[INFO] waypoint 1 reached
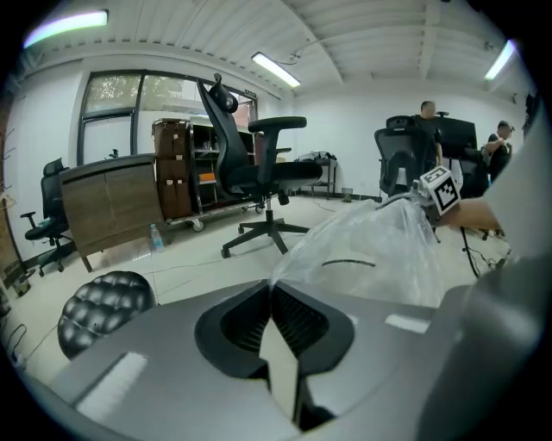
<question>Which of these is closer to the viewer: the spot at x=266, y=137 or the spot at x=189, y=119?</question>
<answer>The spot at x=266, y=137</answer>
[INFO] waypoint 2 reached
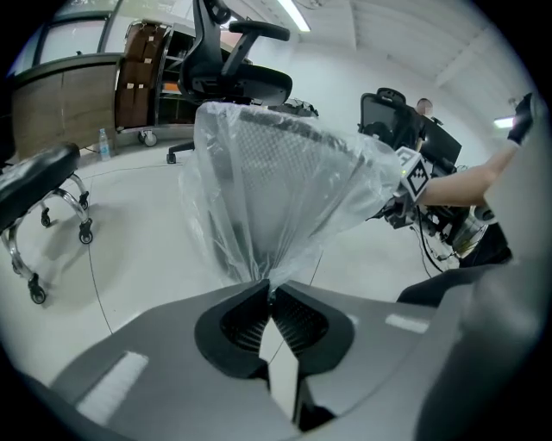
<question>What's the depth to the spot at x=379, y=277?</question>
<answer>35.8 cm</answer>
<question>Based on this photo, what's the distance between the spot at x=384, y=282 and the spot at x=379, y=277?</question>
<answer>2.7 cm</answer>
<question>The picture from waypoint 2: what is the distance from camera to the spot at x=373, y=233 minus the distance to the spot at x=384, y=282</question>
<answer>24.9 cm</answer>
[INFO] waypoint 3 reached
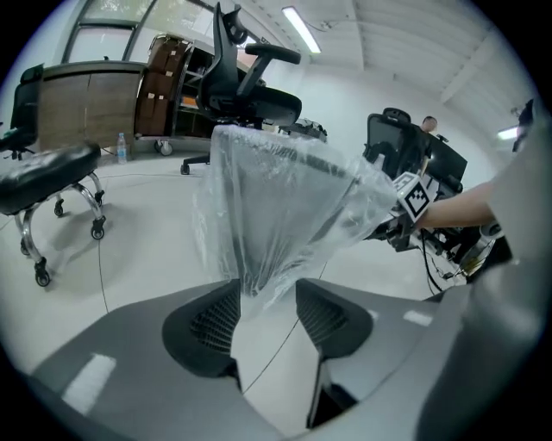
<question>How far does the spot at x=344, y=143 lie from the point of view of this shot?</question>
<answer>232.3 cm</answer>
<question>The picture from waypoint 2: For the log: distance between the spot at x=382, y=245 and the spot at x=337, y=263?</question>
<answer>39.1 cm</answer>
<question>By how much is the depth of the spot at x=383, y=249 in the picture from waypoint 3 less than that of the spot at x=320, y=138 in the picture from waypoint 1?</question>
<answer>201.7 cm</answer>
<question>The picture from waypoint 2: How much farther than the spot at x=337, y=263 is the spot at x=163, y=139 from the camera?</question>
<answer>69.0 cm</answer>
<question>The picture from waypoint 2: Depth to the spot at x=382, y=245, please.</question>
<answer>53.6 cm</answer>
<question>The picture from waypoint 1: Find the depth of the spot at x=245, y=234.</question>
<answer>80.0 cm</answer>
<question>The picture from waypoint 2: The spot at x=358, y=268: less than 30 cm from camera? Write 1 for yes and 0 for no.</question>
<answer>0</answer>
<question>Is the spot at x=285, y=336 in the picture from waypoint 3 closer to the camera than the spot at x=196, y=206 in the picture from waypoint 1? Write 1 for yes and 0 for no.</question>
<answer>1</answer>
